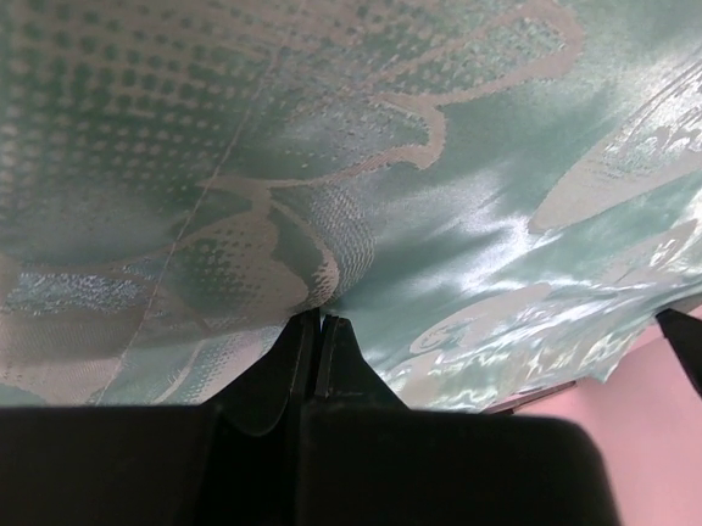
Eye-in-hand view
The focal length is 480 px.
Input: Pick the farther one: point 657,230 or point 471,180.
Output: point 657,230
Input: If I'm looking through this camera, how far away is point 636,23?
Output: 9.3 cm
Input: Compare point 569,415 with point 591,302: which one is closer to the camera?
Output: point 591,302
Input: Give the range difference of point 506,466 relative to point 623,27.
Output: -6.0 cm
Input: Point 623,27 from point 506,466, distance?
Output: 9.4 cm
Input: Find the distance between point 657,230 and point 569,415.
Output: 78.5 cm
